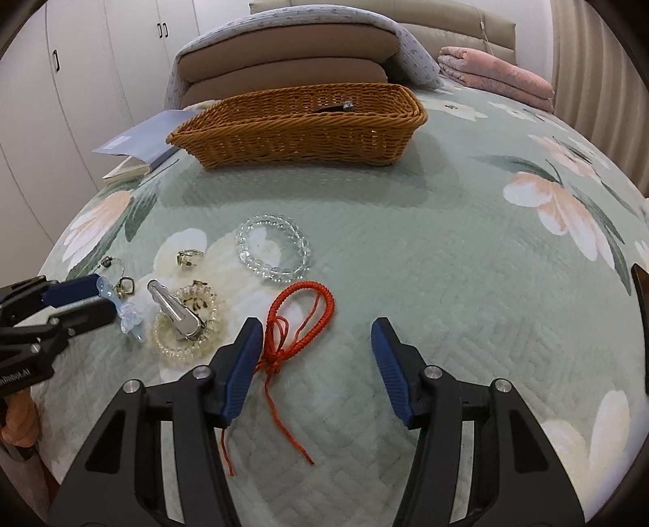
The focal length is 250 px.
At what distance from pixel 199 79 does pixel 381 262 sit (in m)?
0.792

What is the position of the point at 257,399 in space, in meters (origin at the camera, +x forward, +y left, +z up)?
(0.108, 0.029, -0.070)

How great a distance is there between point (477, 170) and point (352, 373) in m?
0.265

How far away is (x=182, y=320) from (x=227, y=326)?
0.091 feet

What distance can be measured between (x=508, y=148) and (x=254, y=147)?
0.389m

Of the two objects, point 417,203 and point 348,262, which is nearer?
point 348,262

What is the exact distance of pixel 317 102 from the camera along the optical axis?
0.328 meters

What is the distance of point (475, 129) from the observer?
1.121ft

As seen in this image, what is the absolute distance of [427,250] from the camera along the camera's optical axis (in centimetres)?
16.3

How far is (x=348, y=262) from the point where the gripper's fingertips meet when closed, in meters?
0.053

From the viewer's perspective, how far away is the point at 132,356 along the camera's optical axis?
125 millimetres

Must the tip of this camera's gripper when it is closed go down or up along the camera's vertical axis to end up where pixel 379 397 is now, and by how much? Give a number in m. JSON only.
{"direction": "down", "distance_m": 0.029}

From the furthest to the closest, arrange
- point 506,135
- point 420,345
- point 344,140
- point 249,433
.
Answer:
point 506,135, point 344,140, point 420,345, point 249,433

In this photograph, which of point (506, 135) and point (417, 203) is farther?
point (506, 135)

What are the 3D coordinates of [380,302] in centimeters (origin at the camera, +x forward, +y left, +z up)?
(14.0, -3.7, -2.5)

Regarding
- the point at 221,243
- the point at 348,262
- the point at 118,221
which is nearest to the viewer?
the point at 348,262

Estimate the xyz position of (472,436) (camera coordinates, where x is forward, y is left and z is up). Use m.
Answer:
(0.081, -0.076, -0.086)

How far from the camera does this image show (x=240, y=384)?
0.081 metres

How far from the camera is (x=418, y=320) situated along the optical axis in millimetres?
129

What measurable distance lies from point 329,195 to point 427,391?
17.8cm

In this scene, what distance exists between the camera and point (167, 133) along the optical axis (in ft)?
1.255

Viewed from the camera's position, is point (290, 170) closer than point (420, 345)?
No

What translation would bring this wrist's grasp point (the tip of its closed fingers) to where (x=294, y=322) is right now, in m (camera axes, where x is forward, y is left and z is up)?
(0.008, 0.014, 0.001)

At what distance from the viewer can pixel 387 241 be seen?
173mm

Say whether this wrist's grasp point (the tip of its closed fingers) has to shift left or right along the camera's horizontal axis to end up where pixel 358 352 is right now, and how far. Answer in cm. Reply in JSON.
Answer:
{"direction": "right", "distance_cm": 2.1}

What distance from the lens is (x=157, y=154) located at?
13.36 inches

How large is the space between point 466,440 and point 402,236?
0.462ft
